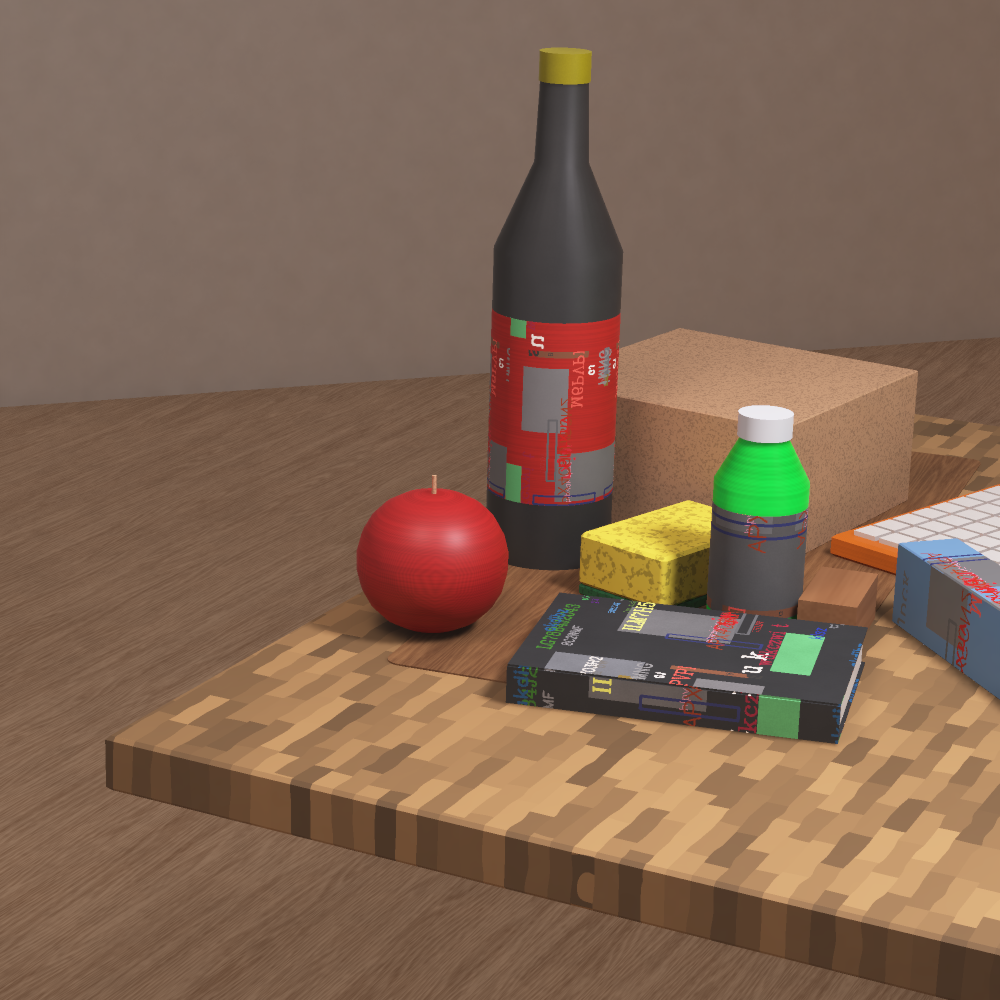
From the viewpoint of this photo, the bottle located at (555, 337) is 5 ft away.
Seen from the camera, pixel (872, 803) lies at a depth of 4 ft.
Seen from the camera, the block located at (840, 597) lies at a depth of 4 ft.
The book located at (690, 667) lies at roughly 4 ft from the camera.
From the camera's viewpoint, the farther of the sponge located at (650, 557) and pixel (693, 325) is pixel (693, 325).
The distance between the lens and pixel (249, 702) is 4 ft.
